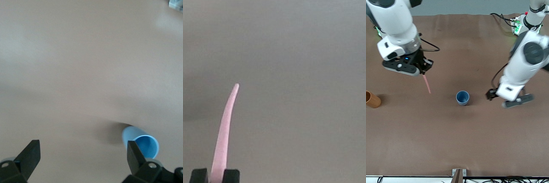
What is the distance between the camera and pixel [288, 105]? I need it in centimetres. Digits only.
58.1
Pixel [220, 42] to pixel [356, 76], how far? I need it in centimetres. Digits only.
24.0
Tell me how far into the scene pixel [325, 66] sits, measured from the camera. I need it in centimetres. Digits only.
57.3
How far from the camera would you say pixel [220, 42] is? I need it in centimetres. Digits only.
55.8
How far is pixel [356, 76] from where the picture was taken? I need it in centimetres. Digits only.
57.9
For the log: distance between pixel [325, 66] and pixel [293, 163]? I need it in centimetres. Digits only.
18.0
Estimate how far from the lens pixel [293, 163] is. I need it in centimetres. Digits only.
59.9
